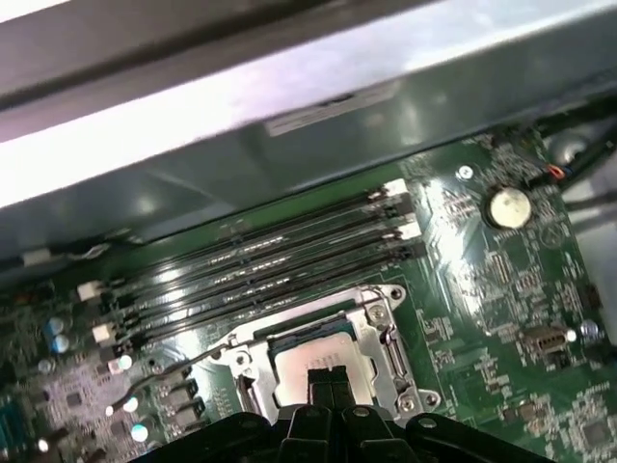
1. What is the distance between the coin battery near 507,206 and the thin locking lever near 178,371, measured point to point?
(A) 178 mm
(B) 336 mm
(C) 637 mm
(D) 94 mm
A
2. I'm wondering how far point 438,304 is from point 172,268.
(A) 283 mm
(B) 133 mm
B
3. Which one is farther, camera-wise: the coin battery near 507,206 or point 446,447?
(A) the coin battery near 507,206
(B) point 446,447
A
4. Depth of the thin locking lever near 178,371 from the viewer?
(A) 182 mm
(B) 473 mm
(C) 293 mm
A
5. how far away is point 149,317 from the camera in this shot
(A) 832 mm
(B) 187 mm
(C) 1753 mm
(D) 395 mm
B
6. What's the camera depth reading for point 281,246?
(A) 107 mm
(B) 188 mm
B
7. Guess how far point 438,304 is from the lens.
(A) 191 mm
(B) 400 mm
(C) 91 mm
A
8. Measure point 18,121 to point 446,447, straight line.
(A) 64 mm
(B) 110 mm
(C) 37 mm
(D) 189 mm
B
